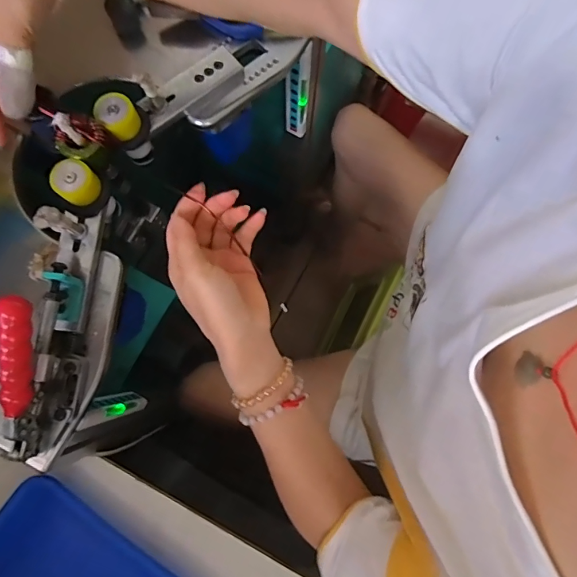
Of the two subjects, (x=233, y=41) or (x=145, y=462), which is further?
(x=145, y=462)

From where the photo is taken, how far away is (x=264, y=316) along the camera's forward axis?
1.126 ft

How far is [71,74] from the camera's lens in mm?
460

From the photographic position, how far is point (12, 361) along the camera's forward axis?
0.304 m

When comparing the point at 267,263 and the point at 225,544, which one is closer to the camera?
the point at 225,544

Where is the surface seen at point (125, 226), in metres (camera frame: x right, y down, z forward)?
(-0.210, -0.080, 0.534)

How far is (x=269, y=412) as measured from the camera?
0.343m

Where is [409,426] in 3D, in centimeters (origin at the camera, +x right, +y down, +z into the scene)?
(10.2, 11.6, 34.9)

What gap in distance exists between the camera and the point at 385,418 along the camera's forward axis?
39.7cm

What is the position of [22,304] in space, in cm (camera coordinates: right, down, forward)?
(-19.7, 1.2, 30.7)

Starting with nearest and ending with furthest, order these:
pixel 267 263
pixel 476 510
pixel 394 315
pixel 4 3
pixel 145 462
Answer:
pixel 476 510
pixel 4 3
pixel 394 315
pixel 145 462
pixel 267 263

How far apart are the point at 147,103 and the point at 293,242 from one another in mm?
780

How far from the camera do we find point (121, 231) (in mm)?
534

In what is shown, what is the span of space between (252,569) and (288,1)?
1.776 feet

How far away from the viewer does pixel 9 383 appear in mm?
309

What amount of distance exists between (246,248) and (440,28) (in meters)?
0.220

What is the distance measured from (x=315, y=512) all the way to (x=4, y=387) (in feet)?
0.877

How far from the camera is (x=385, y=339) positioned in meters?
0.557

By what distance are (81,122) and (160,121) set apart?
7.3 cm

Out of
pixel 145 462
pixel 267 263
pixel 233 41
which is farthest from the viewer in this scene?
pixel 267 263

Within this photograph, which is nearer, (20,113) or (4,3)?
(4,3)

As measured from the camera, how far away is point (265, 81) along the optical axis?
1.434 ft

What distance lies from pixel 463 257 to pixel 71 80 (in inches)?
17.88
